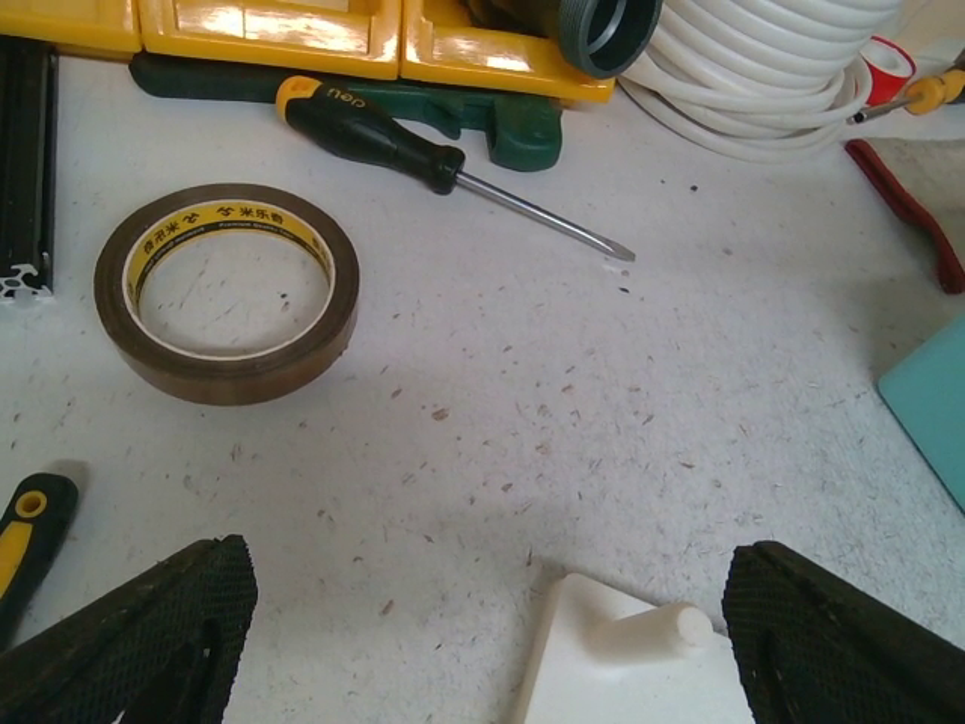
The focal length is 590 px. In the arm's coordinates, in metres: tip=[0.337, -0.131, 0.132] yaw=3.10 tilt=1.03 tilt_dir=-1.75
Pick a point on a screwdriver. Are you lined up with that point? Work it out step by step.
Screwdriver: at (320, 109)
Where the gripper would land if it went straight down: (418, 660)
Error right in the image ~ -0.068 m
Error up in the image ~ 0.233 m
Image right, in the arm's axes = (cos(yaw), sin(yaw)) = (cos(3.10), sin(3.10)) = (-0.999, 0.042)
Image up, in the arm's axes = (-sin(yaw), cos(yaw)) = (-0.042, -0.999)
Move = error right * image right + error up * image up = -0.068 * (-0.999, 0.042) + 0.233 * (-0.042, -0.999) = (0.058, -0.236) m
Target = tip + move = (0.337, -0.131) + (0.058, -0.236) = (0.395, -0.367) m
Distance to move = sqrt(0.058**2 + (-0.236)**2) = 0.243 m
Lined up (within 0.02 m)? 0.243 >= 0.02, so no
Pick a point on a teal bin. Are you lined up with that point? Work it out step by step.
Teal bin: at (923, 391)
Where the gripper would land if it went straight down: (418, 660)
Error right in the image ~ 0.229 m
Error up in the image ~ 0.118 m
Image right, in the arm's axes = (cos(yaw), sin(yaw)) = (cos(3.10), sin(3.10)) = (-0.999, 0.042)
Image up, in the arm's axes = (-sin(yaw), cos(yaw)) = (-0.042, -0.999)
Move = error right * image right + error up * image up = 0.229 * (-0.999, 0.042) + 0.118 * (-0.042, -0.999) = (-0.234, -0.108) m
Target = tip + move = (0.337, -0.131) + (-0.234, -0.108) = (0.103, -0.239) m
Distance to move = sqrt((-0.234)**2 + (-0.108)**2) = 0.258 m
Lined up (within 0.02 m)? 0.258 >= 0.02, so no
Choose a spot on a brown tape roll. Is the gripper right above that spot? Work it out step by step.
Brown tape roll: at (189, 214)
Where the gripper would land if it went straight down: (418, 660)
Error right in the image ~ -0.111 m
Error up in the image ~ 0.164 m
Image right, in the arm's axes = (cos(yaw), sin(yaw)) = (cos(3.10), sin(3.10)) = (-0.999, 0.042)
Image up, in the arm's axes = (-sin(yaw), cos(yaw)) = (-0.042, -0.999)
Move = error right * image right + error up * image up = -0.111 * (-0.999, 0.042) + 0.164 * (-0.042, -0.999) = (0.104, -0.168) m
Target = tip + move = (0.337, -0.131) + (0.104, -0.168) = (0.441, -0.299) m
Distance to move = sqrt(0.104**2 + (-0.168)**2) = 0.198 m
Lined up (within 0.02 m)? 0.198 >= 0.02, so no
